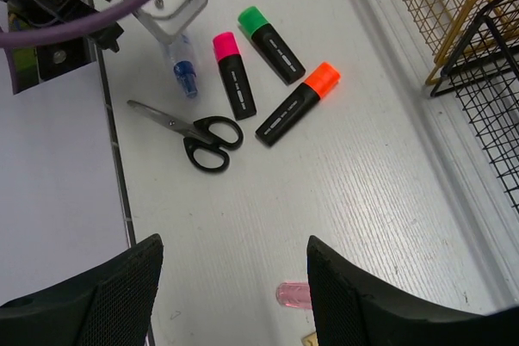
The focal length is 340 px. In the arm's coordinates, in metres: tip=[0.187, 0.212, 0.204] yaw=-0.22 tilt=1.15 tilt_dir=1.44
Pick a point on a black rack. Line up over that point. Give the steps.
Black rack: at (482, 71)
Spot straight below the gripper: (278, 270)
Offset right in the image ≈ 0.202 m
Offset up in the image ≈ 0.184 m
Image right, in the arm's axes = (cos(yaw), sin(yaw)) = (cos(-0.22), sin(-0.22)) = (0.976, -0.218)
Image up, in the arm's axes = (-sin(yaw), cos(yaw)) = (0.218, 0.976)
Move = offset right × image right + offset up × image up = 0.202 × (0.976, -0.218) + 0.184 × (0.218, 0.976) = (0.237, 0.136) m
Target = tip + move = (0.187, 0.212) + (0.237, 0.136) = (0.424, 0.348) m
Length of the move = √(0.237² + 0.136²) = 0.273 m
Lined up before moving (within 0.02 m)? 0.273 ≥ 0.02, so no
